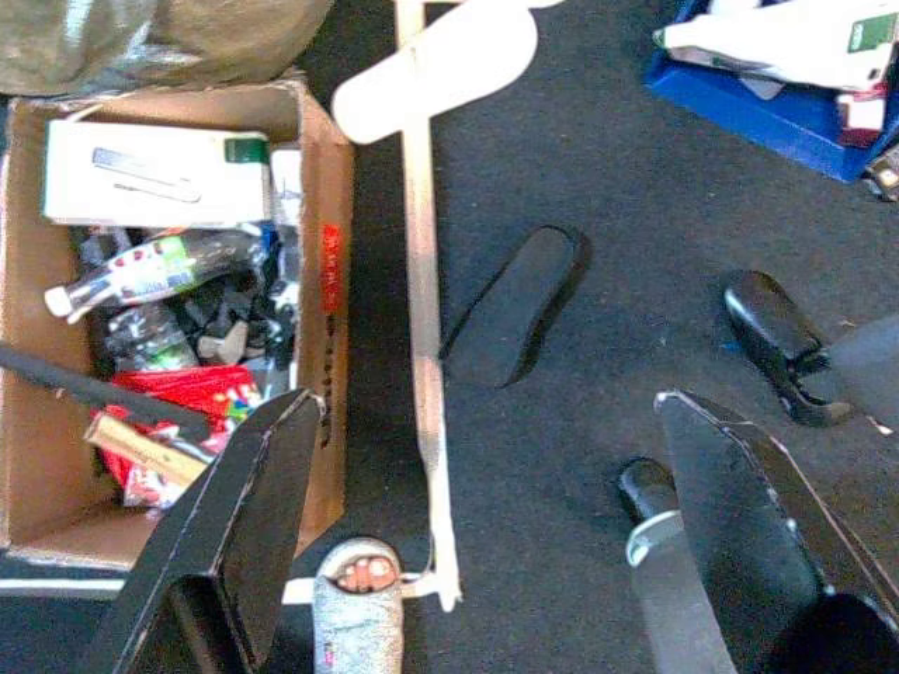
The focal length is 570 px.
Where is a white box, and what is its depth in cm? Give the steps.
Pixel: (114, 174)
Edges: (156, 227), (161, 126)
Span in pixels = sqrt((161 - 156)^2 + (227 - 126)^2) = 101 px
Actual span: about 11.3 cm
Depth = focal length * actual span / span in pixels = 570 * 11.3 / 101 = 63.8 cm
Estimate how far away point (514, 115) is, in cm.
70.7
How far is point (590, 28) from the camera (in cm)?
70.1
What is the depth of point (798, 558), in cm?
6.7
